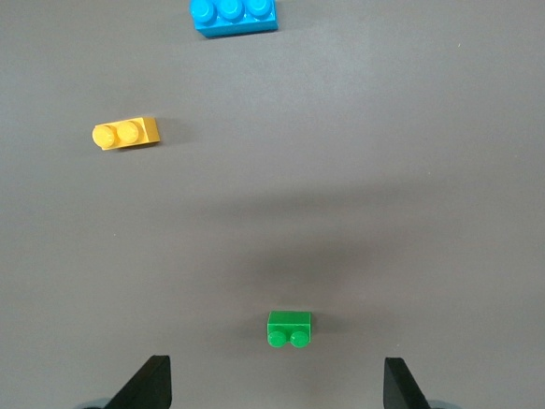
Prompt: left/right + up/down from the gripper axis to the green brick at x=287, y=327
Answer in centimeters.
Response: You'd move 1.1 centimeters left and 10.9 centimeters down.

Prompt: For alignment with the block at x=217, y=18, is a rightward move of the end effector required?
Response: Nope

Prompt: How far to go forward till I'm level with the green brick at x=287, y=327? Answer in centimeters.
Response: Something like 34.4 centimeters.

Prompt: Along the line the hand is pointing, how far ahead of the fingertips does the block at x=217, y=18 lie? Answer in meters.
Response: Close to 0.268 meters.

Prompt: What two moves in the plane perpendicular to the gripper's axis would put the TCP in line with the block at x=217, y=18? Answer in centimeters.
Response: The gripper should go 8.6 centimeters left and 27.8 centimeters up.

